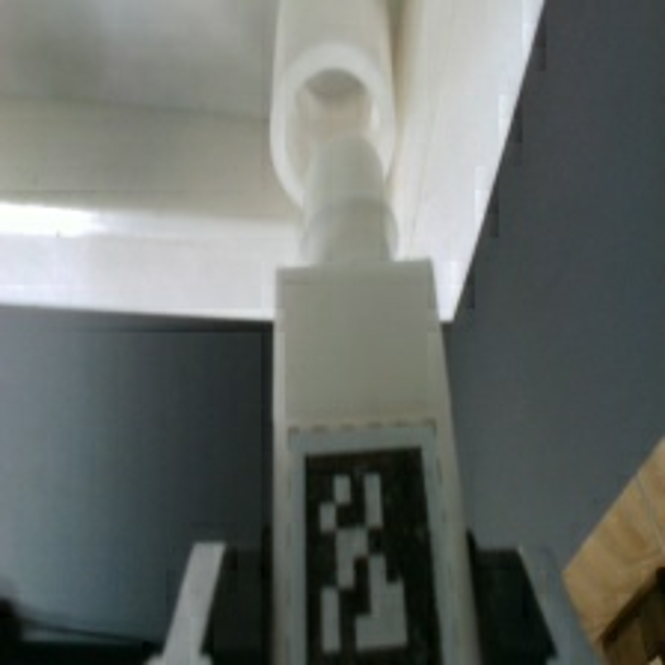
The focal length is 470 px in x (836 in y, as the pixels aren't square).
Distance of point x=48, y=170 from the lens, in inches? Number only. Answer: 5.4
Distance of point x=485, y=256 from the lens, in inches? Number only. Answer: 7.6
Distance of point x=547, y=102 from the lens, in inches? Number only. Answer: 6.3
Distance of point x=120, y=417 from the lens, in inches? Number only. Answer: 9.6
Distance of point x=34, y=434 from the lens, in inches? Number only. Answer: 9.8
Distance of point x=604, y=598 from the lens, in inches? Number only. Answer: 83.0
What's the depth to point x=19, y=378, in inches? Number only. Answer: 8.8
